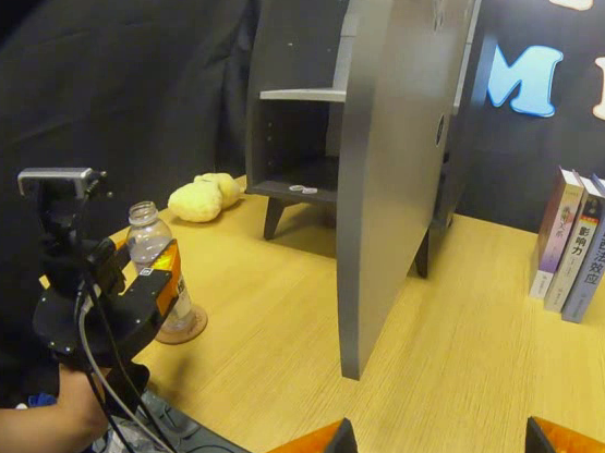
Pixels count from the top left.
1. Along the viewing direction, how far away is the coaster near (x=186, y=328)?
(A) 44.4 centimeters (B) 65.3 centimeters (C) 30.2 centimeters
A
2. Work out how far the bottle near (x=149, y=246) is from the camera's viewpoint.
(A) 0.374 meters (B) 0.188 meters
A
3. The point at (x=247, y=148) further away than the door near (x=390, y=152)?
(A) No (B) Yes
B
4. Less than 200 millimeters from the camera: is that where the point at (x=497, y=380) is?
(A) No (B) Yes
A
